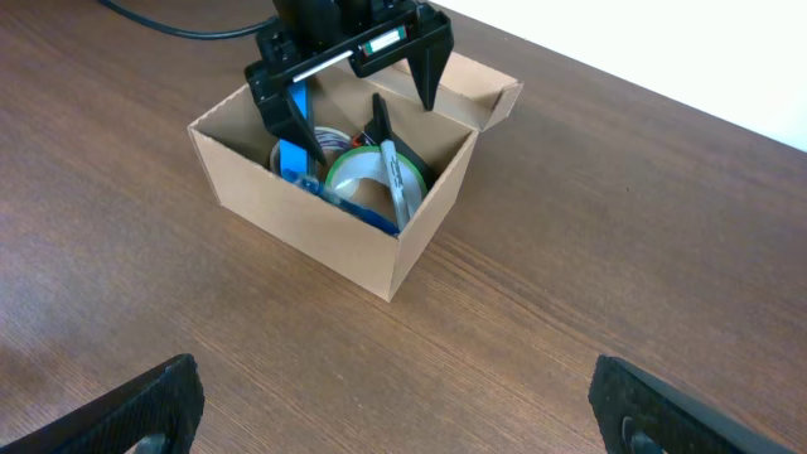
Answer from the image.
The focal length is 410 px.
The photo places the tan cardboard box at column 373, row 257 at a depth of 31.5 cm.
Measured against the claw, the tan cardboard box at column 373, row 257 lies left.
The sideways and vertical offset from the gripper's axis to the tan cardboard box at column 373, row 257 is 2.1 cm left and 8.2 cm down.
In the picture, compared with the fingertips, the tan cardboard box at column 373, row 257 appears higher.
